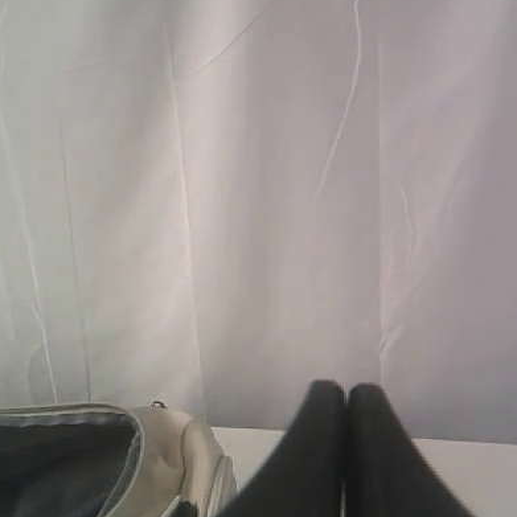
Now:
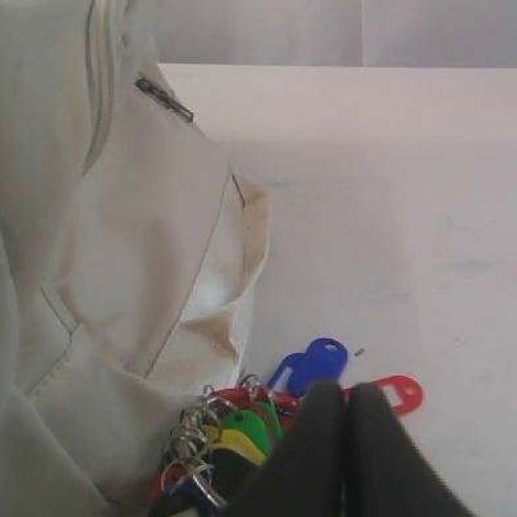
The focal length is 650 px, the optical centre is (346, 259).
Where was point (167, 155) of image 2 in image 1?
out of view
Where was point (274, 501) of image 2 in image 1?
on the gripper
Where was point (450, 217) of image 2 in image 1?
out of view
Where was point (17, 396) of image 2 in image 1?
out of view
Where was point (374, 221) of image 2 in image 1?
out of view
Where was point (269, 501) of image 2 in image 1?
on the gripper
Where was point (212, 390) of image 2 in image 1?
out of view
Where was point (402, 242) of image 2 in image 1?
out of view
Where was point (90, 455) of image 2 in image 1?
out of view
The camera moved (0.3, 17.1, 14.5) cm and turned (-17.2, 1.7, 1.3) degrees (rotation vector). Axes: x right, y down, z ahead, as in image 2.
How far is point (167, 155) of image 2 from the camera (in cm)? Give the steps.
Same point in image 1: out of view, so can't triangulate
Depth by eye ≈ 37.4 cm
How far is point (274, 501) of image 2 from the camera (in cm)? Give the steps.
Same point in image 1: it moves with the camera, so can't triangulate
Depth by eye ≈ 7.8 cm
